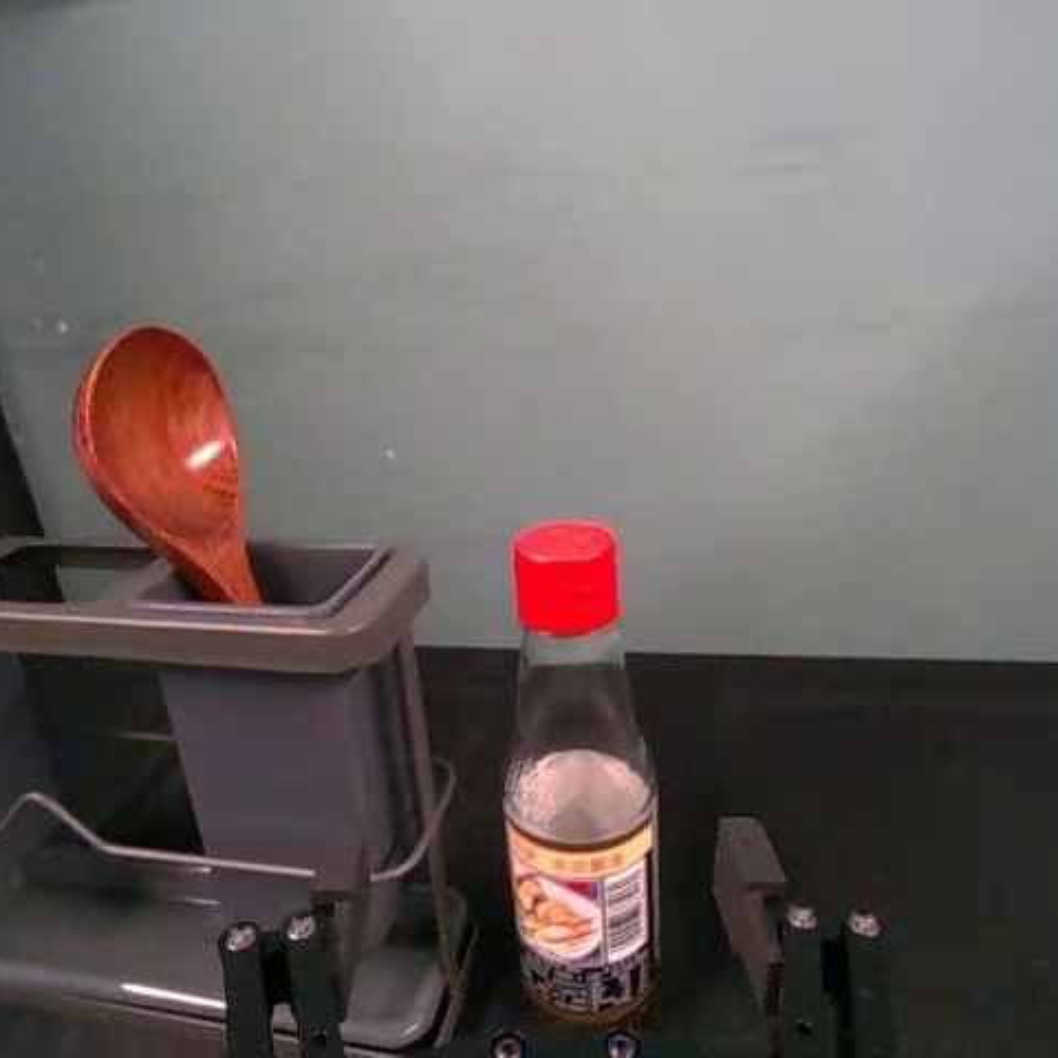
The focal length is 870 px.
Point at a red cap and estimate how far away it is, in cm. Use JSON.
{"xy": [569, 580], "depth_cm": 23.0}
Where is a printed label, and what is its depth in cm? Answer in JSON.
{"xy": [583, 895], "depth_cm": 25.1}
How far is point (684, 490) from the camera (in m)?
0.782
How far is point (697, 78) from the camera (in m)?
0.657
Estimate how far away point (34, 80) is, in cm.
75.6
